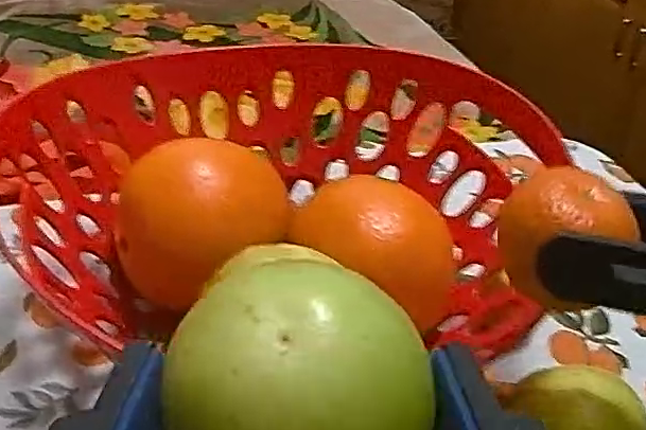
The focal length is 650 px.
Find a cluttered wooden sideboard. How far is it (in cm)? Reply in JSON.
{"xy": [629, 47], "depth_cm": 140.1}
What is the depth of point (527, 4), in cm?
170.1
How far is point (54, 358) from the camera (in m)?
0.276
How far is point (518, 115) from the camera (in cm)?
30.4
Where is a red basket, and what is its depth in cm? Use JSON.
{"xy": [57, 151], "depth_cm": 28.6}
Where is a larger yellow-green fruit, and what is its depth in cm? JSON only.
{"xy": [294, 381], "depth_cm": 9.4}
